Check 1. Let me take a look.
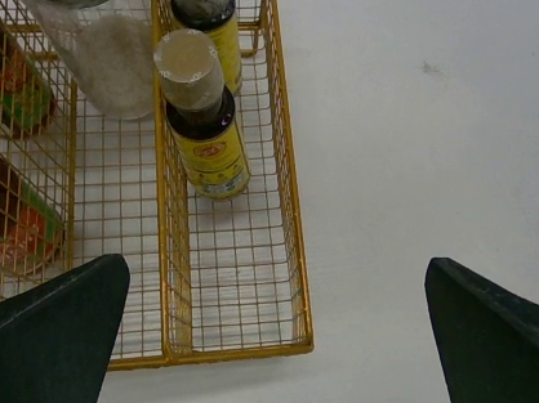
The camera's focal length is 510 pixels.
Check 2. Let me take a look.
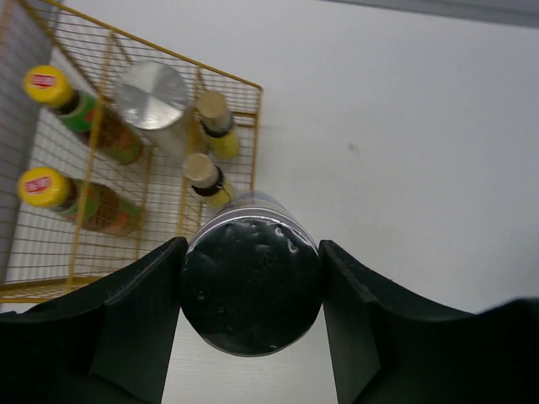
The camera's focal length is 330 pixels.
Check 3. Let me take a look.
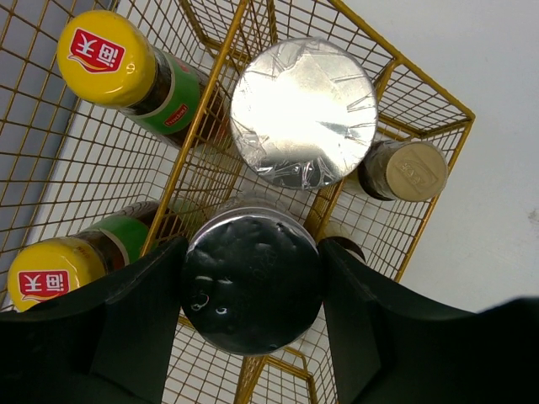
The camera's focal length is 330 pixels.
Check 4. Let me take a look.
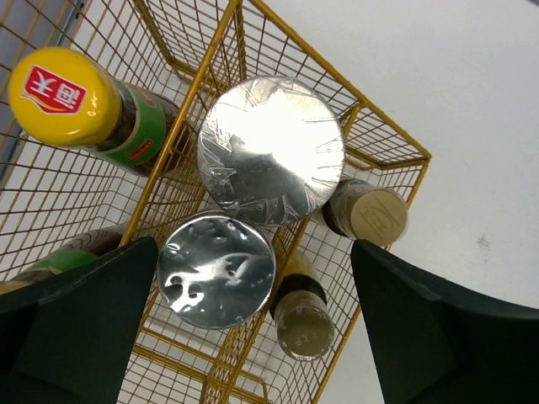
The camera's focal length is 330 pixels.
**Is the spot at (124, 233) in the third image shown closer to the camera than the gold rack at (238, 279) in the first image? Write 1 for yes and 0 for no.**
1

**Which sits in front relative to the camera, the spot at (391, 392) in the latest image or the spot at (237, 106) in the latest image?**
the spot at (391, 392) in the latest image

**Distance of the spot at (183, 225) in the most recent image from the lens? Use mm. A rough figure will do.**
approx. 155 mm

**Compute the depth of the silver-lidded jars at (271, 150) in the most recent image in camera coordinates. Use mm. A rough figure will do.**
approx. 150 mm

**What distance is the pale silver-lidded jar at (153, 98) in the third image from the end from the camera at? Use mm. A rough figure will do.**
approx. 313 mm

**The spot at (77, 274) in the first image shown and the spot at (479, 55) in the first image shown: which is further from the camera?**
the spot at (479, 55) in the first image shown

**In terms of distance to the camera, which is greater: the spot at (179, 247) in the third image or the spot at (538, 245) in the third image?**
the spot at (538, 245) in the third image

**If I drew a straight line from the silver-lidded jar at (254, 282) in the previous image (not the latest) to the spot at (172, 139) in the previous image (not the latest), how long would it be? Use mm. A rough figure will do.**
approx. 110 mm

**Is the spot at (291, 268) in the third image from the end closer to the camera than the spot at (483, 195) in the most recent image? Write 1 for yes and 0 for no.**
1

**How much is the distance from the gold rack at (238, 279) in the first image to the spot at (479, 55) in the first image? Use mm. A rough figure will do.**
approx. 303 mm

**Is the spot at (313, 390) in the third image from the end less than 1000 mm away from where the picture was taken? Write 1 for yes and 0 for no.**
1

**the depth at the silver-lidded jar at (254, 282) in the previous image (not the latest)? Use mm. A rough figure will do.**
approx. 120 mm

